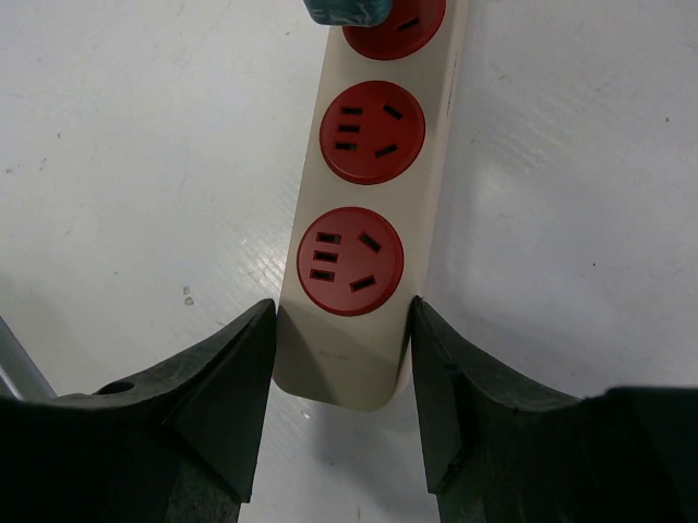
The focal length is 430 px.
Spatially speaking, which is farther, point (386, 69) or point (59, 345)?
point (59, 345)

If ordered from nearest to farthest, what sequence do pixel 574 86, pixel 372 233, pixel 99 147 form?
1. pixel 372 233
2. pixel 574 86
3. pixel 99 147

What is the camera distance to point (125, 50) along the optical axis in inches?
8.57

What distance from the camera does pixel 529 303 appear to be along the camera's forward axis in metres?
0.155

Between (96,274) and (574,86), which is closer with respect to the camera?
(574,86)

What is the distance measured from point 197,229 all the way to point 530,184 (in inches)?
5.60

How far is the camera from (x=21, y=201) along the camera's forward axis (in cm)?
22.4

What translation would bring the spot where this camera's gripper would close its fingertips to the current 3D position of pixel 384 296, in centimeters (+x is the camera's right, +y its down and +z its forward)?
(1.4, -0.7, -1.2)

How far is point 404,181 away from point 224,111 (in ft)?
0.343

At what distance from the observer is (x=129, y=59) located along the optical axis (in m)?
0.216

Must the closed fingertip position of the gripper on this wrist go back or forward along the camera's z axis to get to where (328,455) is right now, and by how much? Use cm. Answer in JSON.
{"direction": "forward", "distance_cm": 1.9}

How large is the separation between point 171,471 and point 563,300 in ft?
0.444

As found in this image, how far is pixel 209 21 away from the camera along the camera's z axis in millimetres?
206

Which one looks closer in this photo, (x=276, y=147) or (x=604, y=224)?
(x=604, y=224)

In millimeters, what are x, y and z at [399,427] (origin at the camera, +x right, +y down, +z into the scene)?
(16, 64, 162)

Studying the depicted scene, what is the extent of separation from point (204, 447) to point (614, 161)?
0.158 metres

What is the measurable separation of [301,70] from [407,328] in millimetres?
125

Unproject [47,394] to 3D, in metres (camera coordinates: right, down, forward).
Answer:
(-0.151, 0.066, 0.206)

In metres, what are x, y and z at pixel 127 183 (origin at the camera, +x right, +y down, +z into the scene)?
(-0.112, -0.037, 0.208)

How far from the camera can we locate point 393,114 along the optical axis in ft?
0.469

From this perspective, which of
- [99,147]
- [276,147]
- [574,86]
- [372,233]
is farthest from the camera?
[99,147]

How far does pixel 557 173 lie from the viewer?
15.8 centimetres

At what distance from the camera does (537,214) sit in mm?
158

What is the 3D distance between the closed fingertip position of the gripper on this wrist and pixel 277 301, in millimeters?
42

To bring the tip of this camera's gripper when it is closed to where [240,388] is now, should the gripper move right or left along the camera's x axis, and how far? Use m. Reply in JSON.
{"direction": "left", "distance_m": 0.022}

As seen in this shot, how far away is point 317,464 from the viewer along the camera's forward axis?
16.9 cm

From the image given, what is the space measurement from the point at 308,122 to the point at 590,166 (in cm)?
11.4
